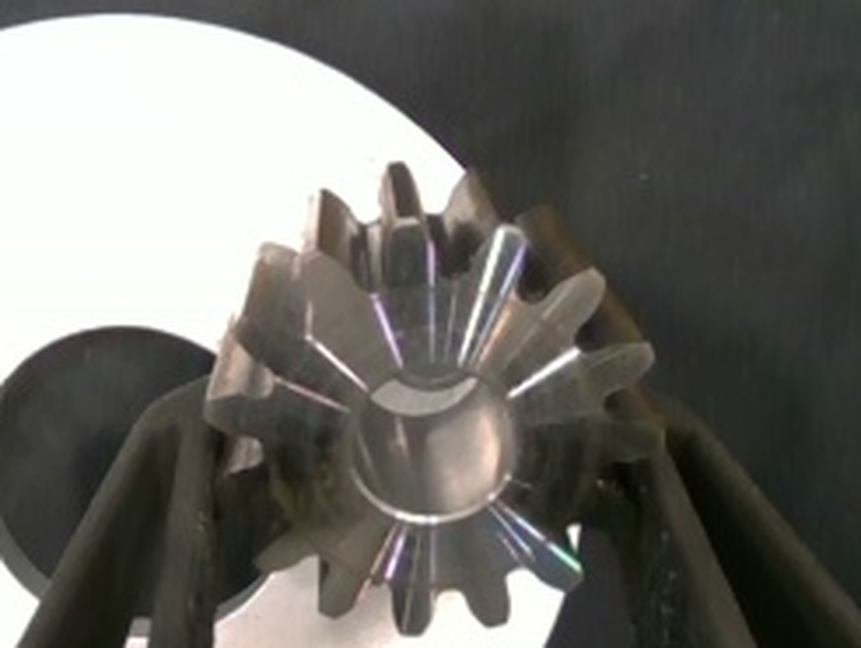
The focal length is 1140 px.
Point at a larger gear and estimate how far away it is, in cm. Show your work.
Position in the image: (411, 383)
Edge pixels: (249, 287), (572, 521)
Span in the image = √((572 - 249)² + (521 - 287)²) = 399 px
True span ≈ 3.7 cm
Depth = focal length × true span / span in the image = 1140 × 3.7 / 399 = 10.6 cm
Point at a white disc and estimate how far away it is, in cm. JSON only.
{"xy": [92, 152], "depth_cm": 16.6}
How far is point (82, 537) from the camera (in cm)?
9.8
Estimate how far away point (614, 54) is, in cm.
16.2
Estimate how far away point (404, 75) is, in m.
0.17
